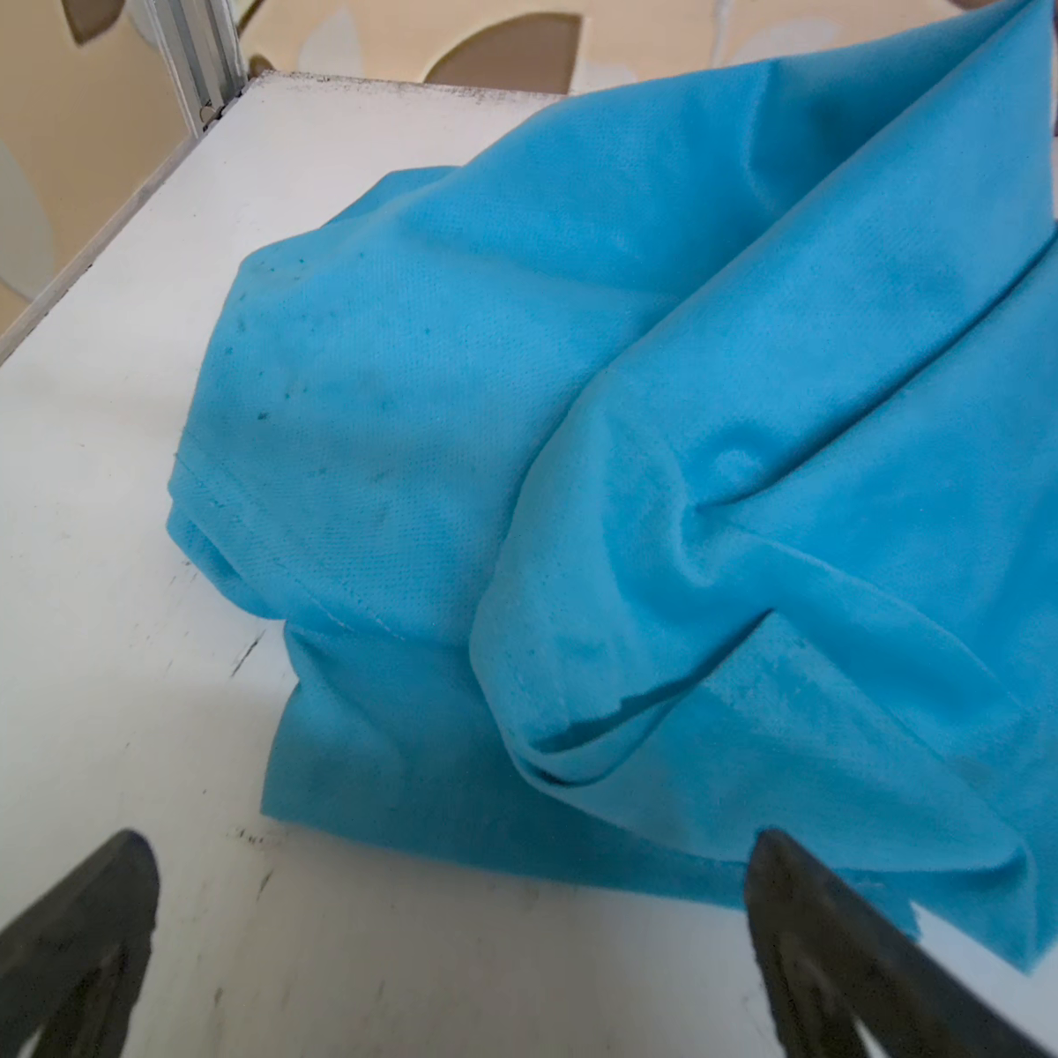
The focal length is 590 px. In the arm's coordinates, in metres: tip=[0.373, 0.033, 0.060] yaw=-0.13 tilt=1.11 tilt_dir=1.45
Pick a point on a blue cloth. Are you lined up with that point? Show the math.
Blue cloth: at (675, 465)
Spot straight below the gripper: (449, 907)
Error right in the image ≈ 0.053 m
Error up in the image ≈ 0.075 m
Image right, in the arm's axes = (cos(yaw), sin(yaw)) = (cos(-0.13), sin(-0.13)) = (0.992, -0.130)
Image up, in the arm's axes = (-sin(yaw), cos(yaw)) = (0.130, 0.992)
Move = error right × image right + error up × image up = 0.053 × (0.992, -0.130) + 0.075 × (0.130, 0.992) = (0.062, 0.068) m
Target = tip + move = (0.373, 0.033) + (0.062, 0.068) = (0.435, 0.101) m
Distance to move = √(0.062² + 0.068²) = 0.092 m
Lined up (within 0.02 m)? 0.092 ≥ 0.02, so no
